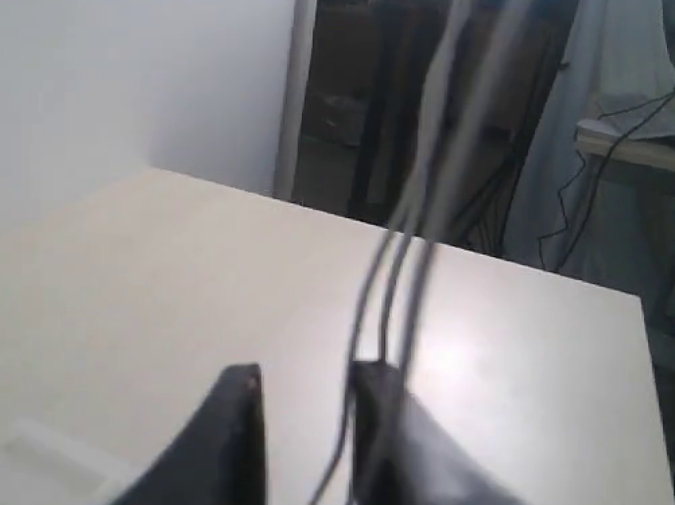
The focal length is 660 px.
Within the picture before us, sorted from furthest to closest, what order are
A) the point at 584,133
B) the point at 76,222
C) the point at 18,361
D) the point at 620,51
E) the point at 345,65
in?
the point at 345,65
the point at 620,51
the point at 584,133
the point at 76,222
the point at 18,361

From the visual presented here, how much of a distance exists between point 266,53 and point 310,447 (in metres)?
0.870

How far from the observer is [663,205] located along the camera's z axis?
170.1 cm

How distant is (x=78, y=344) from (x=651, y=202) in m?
1.561

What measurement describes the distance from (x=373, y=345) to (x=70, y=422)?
27.3 cm

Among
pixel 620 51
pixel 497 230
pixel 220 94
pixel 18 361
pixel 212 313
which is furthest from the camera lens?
pixel 497 230

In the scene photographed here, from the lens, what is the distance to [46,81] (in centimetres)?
68.5

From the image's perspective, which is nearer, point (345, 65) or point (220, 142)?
point (220, 142)

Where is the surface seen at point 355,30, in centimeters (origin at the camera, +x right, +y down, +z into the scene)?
(7.8, -100.3, 298.0)

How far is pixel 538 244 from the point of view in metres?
1.706

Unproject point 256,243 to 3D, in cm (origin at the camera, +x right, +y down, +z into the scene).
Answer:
(-9.5, -1.1, 77.5)

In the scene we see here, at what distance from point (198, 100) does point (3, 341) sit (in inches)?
21.86

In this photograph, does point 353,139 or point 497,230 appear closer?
point 497,230

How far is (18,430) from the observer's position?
467mm

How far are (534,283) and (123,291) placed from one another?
463 millimetres

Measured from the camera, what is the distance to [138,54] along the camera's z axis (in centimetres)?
82.3

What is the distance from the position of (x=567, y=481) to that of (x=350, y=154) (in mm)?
3166

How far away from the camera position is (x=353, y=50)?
3.021 metres

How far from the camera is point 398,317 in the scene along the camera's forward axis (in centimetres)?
68.6

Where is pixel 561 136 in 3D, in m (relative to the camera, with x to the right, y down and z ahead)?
(0.678, -0.354, 2.063)

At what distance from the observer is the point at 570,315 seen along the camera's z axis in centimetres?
73.6

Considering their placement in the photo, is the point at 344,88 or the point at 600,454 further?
the point at 344,88

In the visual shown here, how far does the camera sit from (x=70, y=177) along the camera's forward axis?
77.5 cm
